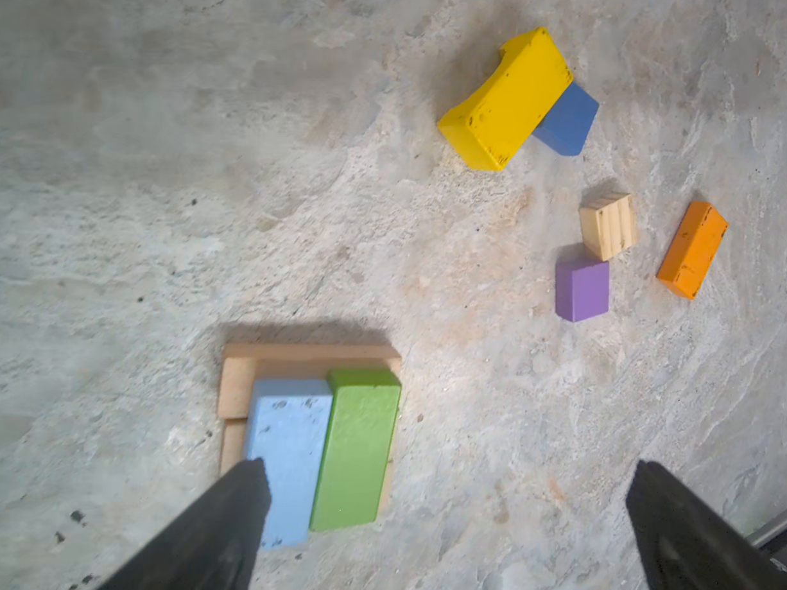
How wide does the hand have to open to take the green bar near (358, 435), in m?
0.028 m

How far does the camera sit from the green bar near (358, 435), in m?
0.181 m

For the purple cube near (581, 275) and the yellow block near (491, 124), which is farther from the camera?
the purple cube

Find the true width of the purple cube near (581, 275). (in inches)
1.3 in

